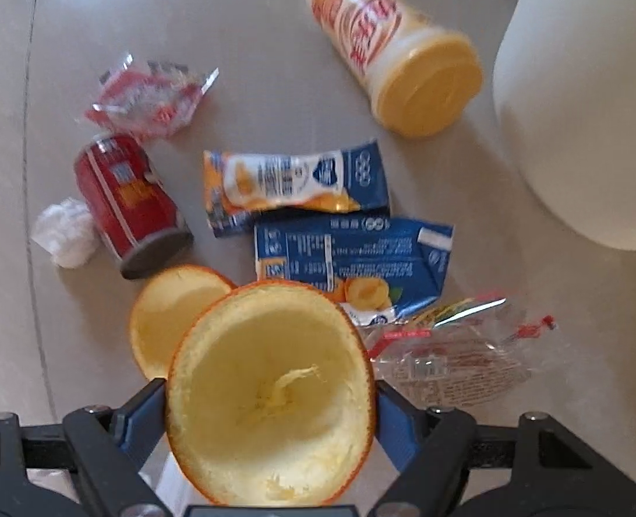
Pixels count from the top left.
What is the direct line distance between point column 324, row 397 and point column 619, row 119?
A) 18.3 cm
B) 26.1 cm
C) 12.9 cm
A)
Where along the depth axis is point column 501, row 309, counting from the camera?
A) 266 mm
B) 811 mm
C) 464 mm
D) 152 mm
A)
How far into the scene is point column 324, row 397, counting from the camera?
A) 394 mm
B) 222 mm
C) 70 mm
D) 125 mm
D)
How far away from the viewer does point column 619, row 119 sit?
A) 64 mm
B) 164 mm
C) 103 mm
B)
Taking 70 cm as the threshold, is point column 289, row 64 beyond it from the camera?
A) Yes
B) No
B)
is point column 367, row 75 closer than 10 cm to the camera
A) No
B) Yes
A)
